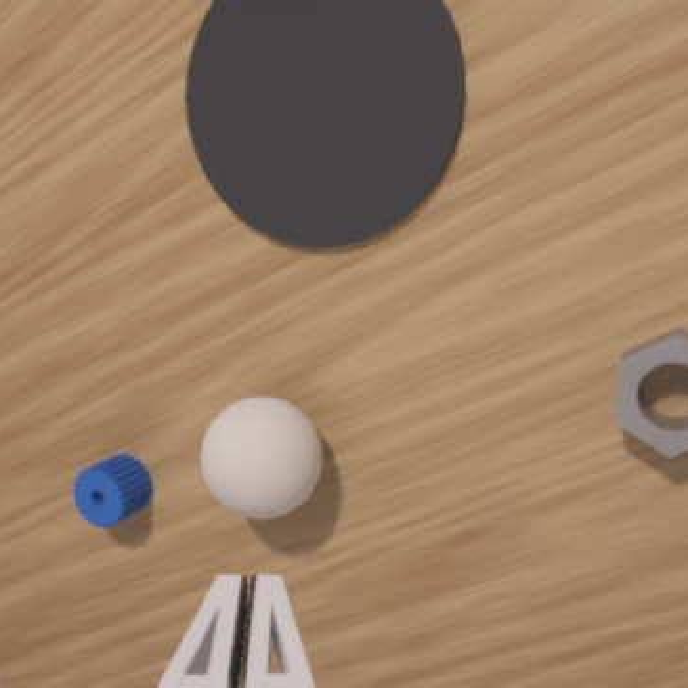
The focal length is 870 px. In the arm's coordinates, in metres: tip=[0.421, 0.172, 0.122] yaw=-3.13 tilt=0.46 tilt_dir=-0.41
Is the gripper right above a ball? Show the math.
Ball: pixel (260, 457)
Where the gripper would land: (501, 371)
Offset right in the image ≈ -0.069 m
Offset up in the image ≈ -0.027 m
Image right, in the arm's axes = (cos(yaw), sin(yaw)) = (cos(-3.13), sin(-3.13)) = (-1.000, -0.012)
Image up, in the arm's axes = (-sin(yaw), cos(yaw)) = (0.012, -1.000)
Move = offset right · image right + offset up · image up = -0.069 · (-1.000, -0.012) + (-0.027) · (0.012, -1.000) = (0.069, 0.028) m
Target = tip + move = (0.421, 0.172) + (0.069, 0.028) = (0.490, 0.200) m
Distance to move = √(0.069² + 0.028²) = 0.074 m
Lined up (within 0.02 m)? 0.074 ≥ 0.02, so no
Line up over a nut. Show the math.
Nut: pixel (666, 427)
Where the gripper would land: (501, 371)
Offset right in the image ≈ 0.053 m
Offset up in the image ≈ -0.010 m
Image right, in the arm's axes = (cos(yaw), sin(yaw)) = (cos(-3.13), sin(-3.13)) = (-1.000, -0.012)
Image up, in the arm's axes = (-sin(yaw), cos(yaw)) = (0.012, -1.000)
Move = offset right · image right + offset up · image up = 0.053 · (-1.000, -0.012) + (-0.010) · (0.012, -1.000) = (-0.053, 0.009) m
Target = tip + move = (0.421, 0.172) + (-0.053, 0.009) = (0.368, 0.181) m
Distance to move = √((-0.053)² + 0.009²) = 0.054 m
Lined up already (within 0.02 m)? 0.054 ≥ 0.02, so no
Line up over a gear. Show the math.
Gear: pixel (111, 490)
Where the gripper would land: (501, 371)
Offset right in the image ≈ -0.146 m
Offset up in the image ≈ -0.055 m
Image right, in the arm's axes = (cos(yaw), sin(yaw)) = (cos(-3.13), sin(-3.13)) = (-1.000, -0.012)
Image up, in the arm's axes = (-sin(yaw), cos(yaw)) = (0.012, -1.000)
Move = offset right · image right + offset up · image up = -0.146 · (-1.000, -0.012) + (-0.055) · (0.012, -1.000) = (0.145, 0.057) m
Target = tip + move = (0.421, 0.172) + (0.145, 0.057) = (0.566, 0.229) m
Distance to move = √(0.145² + 0.057²) = 0.156 m
Lined up already (within 0.02 m)? 0.156 ≥ 0.02, so no
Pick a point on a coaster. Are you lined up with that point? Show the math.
Coaster: pixel (325, 111)
Where the gripper would land: (501, 371)
Offset right in the image ≈ -0.062 m
Offset up in the image ≈ 0.086 m
Image right, in the arm's axes = (cos(yaw), sin(yaw)) = (cos(-3.13), sin(-3.13)) = (-1.000, -0.012)
Image up, in the arm's axes = (-sin(yaw), cos(yaw)) = (0.012, -1.000)
Move = offset right · image right + offset up · image up = -0.062 · (-1.000, -0.012) + 0.086 · (0.012, -1.000) = (0.063, -0.085) m
Target = tip + move = (0.421, 0.172) + (0.063, -0.085) = (0.484, 0.087) m
Distance to move = √(0.063² + (-0.085)²) = 0.106 m
Lined up (within 0.02 m)? 0.106 ≥ 0.02, so no
